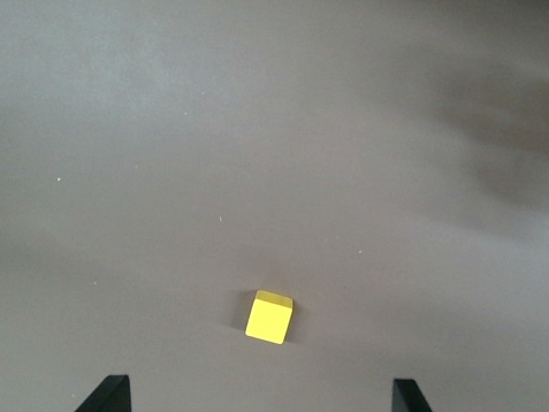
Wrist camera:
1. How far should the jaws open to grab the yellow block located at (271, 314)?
Roughly 49 mm
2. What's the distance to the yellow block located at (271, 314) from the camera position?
Roughly 571 mm
